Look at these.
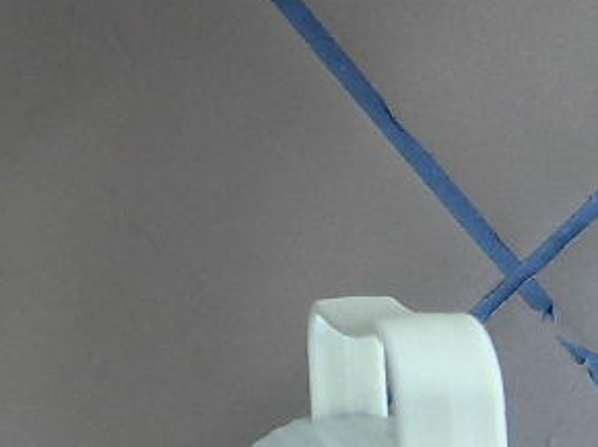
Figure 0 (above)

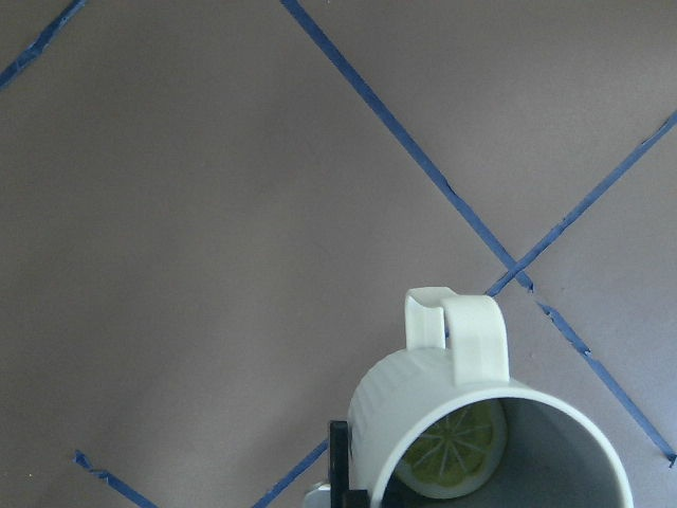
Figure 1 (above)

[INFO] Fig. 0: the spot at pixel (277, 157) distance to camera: 17.0 inches
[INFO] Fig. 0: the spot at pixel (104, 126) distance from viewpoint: 16.0 inches
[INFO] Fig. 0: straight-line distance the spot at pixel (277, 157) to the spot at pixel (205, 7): 2.9 inches
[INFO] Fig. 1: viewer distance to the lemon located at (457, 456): 8.5 inches
